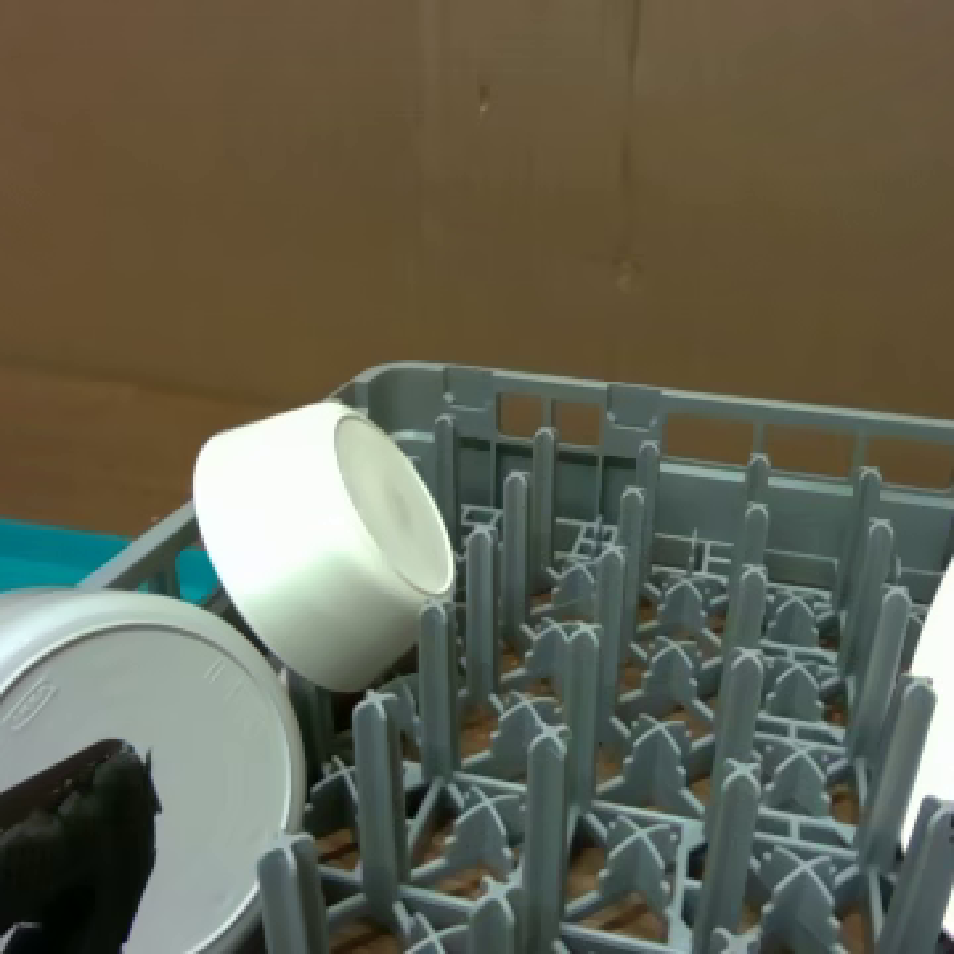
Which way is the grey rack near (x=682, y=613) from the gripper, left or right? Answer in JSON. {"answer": "right"}
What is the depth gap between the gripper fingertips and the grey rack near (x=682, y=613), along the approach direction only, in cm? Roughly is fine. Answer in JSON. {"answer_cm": 28}
